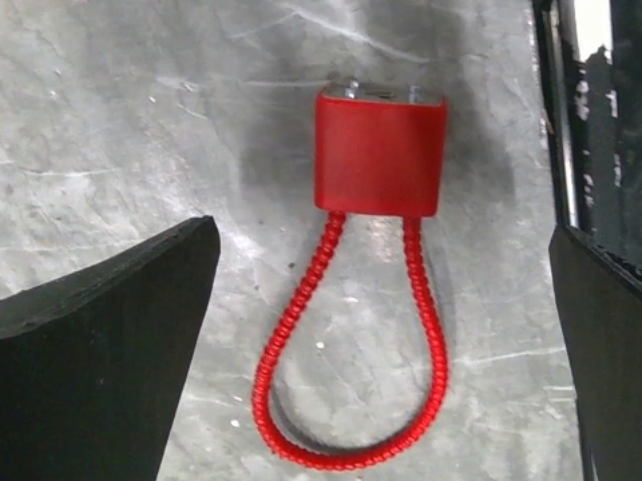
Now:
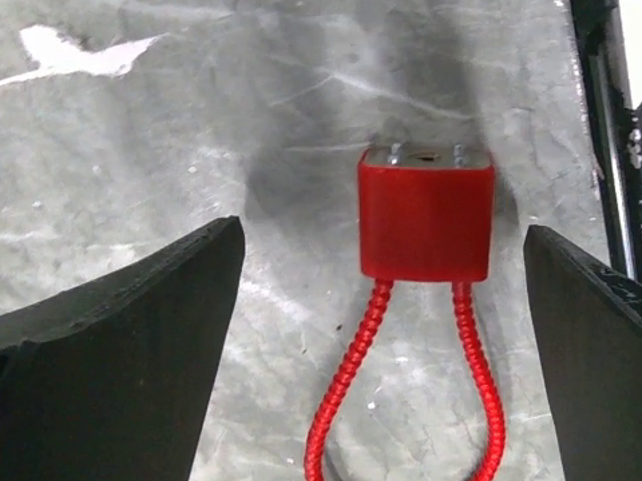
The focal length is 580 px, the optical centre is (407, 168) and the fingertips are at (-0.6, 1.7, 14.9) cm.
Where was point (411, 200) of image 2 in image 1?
[366, 136]
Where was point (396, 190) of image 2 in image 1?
[352, 125]
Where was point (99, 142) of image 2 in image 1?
[58, 66]
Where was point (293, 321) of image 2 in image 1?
[246, 257]
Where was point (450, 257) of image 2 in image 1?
[401, 195]
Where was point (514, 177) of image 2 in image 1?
[466, 122]
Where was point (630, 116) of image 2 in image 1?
[578, 69]
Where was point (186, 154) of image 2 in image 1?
[146, 83]
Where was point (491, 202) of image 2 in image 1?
[443, 143]
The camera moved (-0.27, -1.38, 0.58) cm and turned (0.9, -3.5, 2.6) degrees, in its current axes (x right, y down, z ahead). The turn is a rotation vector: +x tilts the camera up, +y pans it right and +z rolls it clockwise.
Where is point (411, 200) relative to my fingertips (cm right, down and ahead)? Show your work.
Same point in image 1: (366, 136)
Lens distortion: small
With the camera's turn undone = (366, 136) rotated by (-0.9, 3.5, -2.6) degrees = (400, 146)
Shift in y = 146 - 200 = -54 px
Pixels from centre = 146 - 168 = -22 px
Depth = (focal length × move down - pixels from centre × move ahead) / shift = (580 × (-1.38) - (-22) × 0.58) / (-54) = (-800.4 - (-12.76)) / (-54) = -787.64 / (-54) = 14.6 cm
Right of the camera = (x - centre x) × depth / focal length = (411 - 407) × 14.6 / 580 = 0.1 cm
Down from the camera = (y - centre y) × depth / focal length = (200 - 168) × 14.6 / 580 = 0.8 cm
Offset = (right, down, depth) - fingertips = (0.1, 0.8, 14.6) - (-0.6, 1.7, 14.9) = (0.7, -0.9, -0.3) cm
Would the fingertips close on that exact spot? maybe
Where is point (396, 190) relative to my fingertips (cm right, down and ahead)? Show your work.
Same point in image 1: (352, 125)
Lens distortion: small
With the camera's turn undone = (352, 125) rotated by (-0.9, 3.5, -2.6) degrees = (386, 136)
Shift in y = 136 - 190 = -54 px
Pixels from centre = 136 - 168 = -32 px
Depth = (focal length × move down - pixels from centre × move ahead) / shift = (580 × (-1.38) - (-32) × 0.58) / (-54) = (-800.4 - (-18.56)) / (-54) = -781.84 / (-54) = 14.5 cm
Right of the camera = (x - centre x) × depth / focal length = (396 - 407) × 14.5 / 580 = -0.3 cm
Down from the camera = (y - centre y) × depth / focal length = (190 - 168) × 14.5 / 580 = 0.6 cm
Offset = (right, down, depth) - fingertips = (-0.3, 0.6, 14.5) - (-0.6, 1.7, 14.9) = (0.3, -1.1, -0.4) cm
Would the fingertips close on that exact spot? maybe
